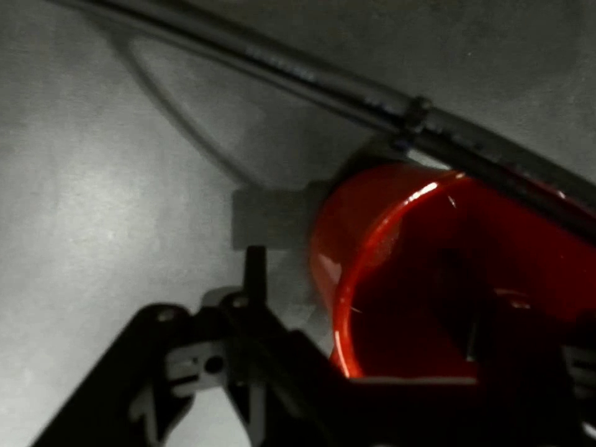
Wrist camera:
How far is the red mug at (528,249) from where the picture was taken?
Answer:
The depth is 18.6 cm.
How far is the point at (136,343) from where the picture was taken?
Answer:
The depth is 10.0 cm.
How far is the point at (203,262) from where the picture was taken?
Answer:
The depth is 21.2 cm.
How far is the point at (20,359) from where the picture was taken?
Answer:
The depth is 20.8 cm.
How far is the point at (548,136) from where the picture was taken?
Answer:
The depth is 22.2 cm.
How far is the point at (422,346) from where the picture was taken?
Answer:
The depth is 21.0 cm.
